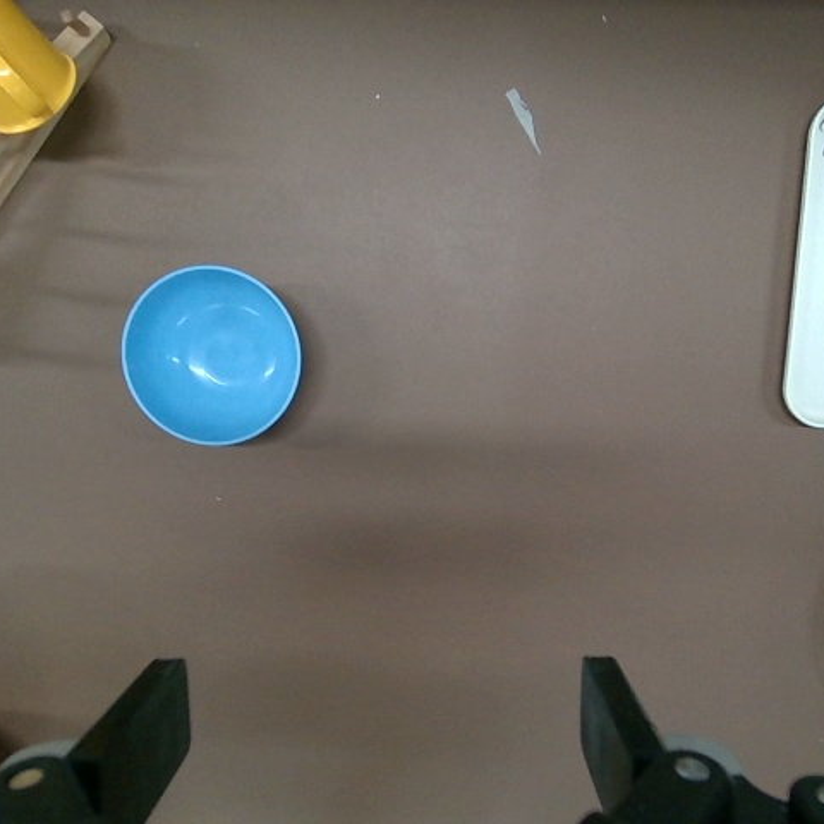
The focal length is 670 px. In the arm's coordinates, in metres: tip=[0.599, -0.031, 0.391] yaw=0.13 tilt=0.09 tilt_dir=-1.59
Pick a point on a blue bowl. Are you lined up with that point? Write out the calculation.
Blue bowl: at (212, 351)
Spot straight below the gripper: (423, 411)
Gap right in the picture ≈ -0.168 m
Gap up in the picture ≈ 0.054 m
Picture right, in the arm's axes = (cos(yaw), sin(yaw)) = (cos(0.13), sin(0.13)) = (0.992, 0.130)
Picture up, in the arm's axes = (-sin(yaw), cos(yaw)) = (-0.130, 0.992)
Move = gap right × picture right + gap up × picture up = -0.168 × (0.992, 0.130) + 0.054 × (-0.130, 0.992) = (-0.174, 0.032) m
New position = tip + move = (0.599, -0.031) + (-0.174, 0.032) = (0.425, 0.001) m
Length of the move = √((-0.174)² + 0.032²) = 0.177 m
Lined up (within 0.02 m)? 0.177 ≥ 0.02, so no
